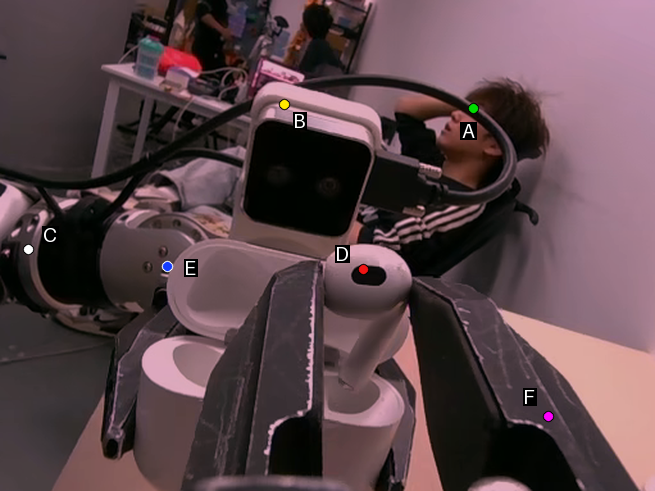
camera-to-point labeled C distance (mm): 264
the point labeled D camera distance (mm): 103
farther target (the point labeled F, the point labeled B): point labeled B
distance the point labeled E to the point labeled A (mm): 172
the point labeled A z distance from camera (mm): 252
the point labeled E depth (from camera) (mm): 253
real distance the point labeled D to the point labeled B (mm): 83
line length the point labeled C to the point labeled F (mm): 275
